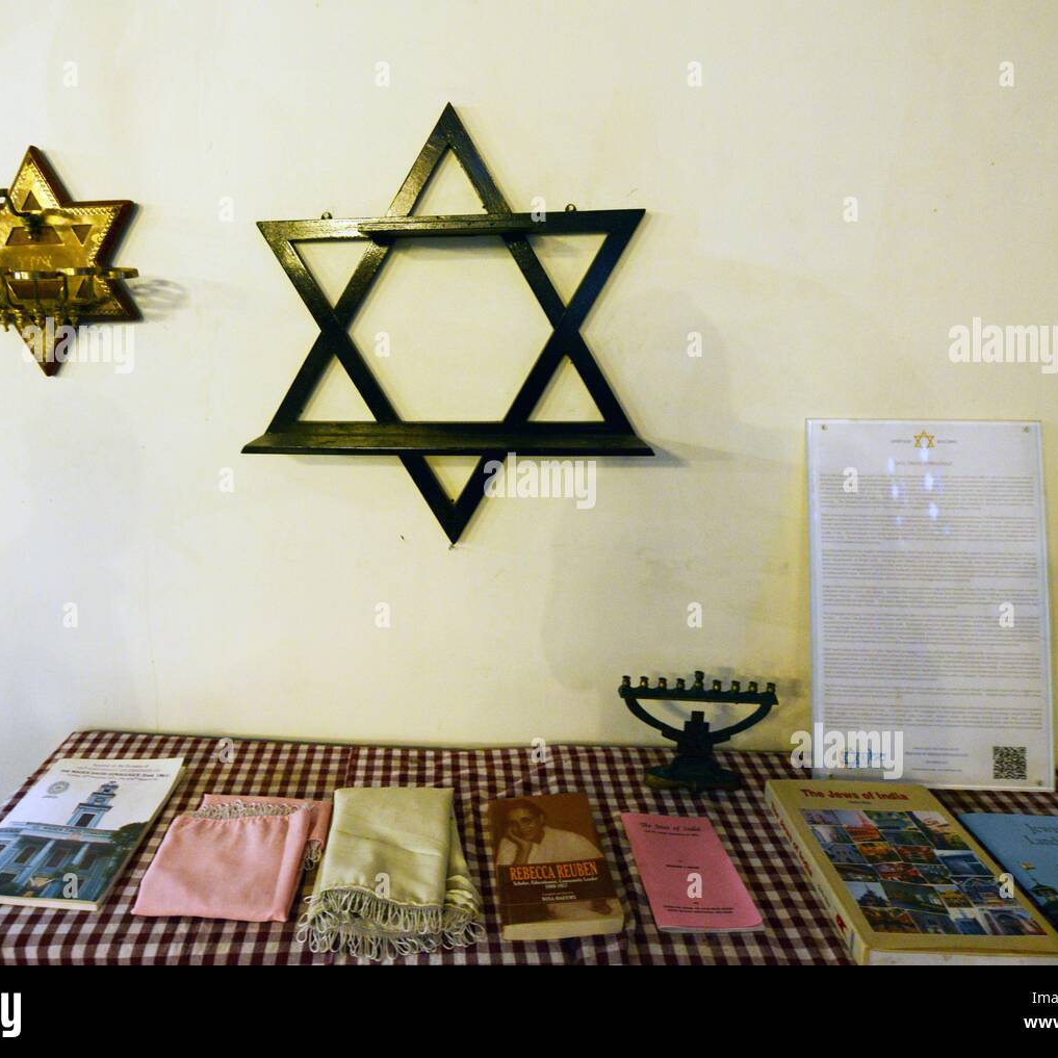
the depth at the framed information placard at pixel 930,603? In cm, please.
approx. 103 cm
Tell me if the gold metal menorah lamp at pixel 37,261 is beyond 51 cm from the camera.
yes
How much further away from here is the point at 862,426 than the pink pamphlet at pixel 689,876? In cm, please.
approx. 16 cm
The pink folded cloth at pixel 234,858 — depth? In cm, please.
approx. 87 cm
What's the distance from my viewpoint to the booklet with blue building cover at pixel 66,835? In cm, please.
approx. 89 cm
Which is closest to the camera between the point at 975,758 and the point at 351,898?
the point at 351,898
